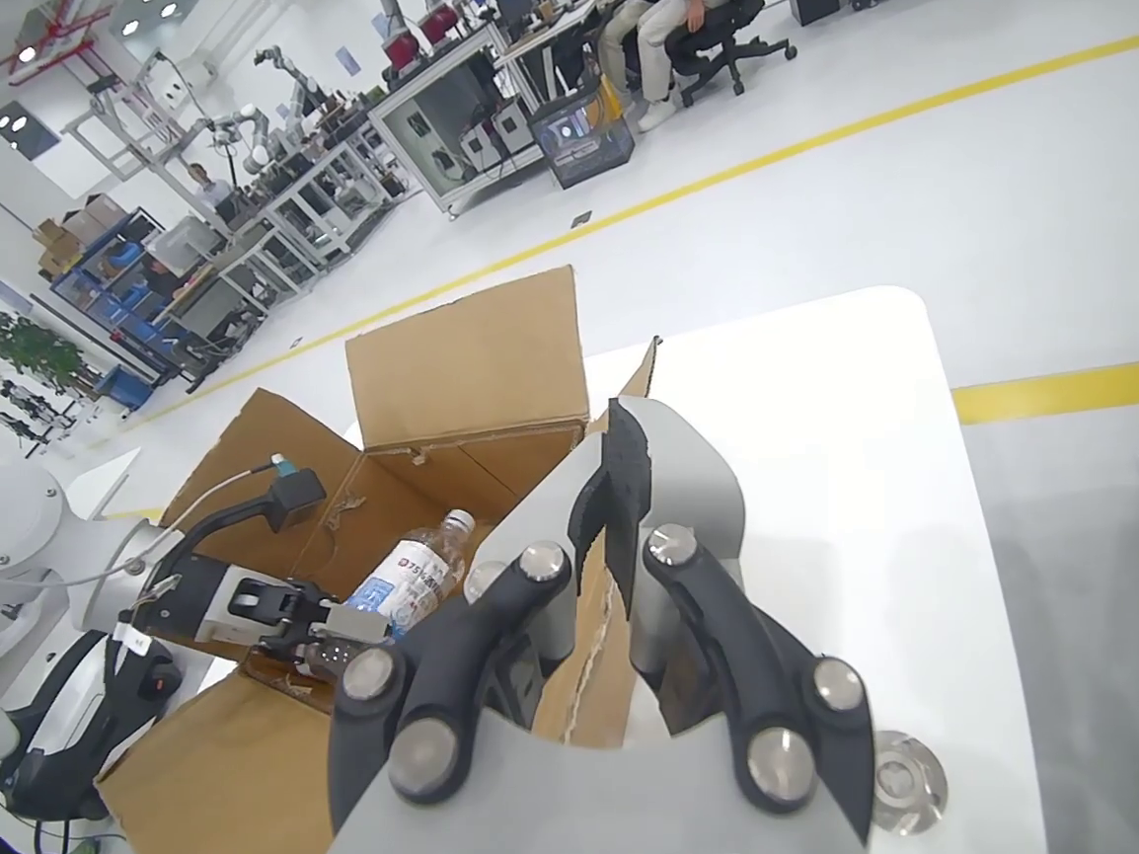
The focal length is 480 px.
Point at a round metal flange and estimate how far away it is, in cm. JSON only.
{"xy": [910, 781], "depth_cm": 27.0}
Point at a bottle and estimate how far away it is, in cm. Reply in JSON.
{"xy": [422, 568], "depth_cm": 40.8}
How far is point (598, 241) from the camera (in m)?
2.253
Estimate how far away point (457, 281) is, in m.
2.788
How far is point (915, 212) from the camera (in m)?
1.414
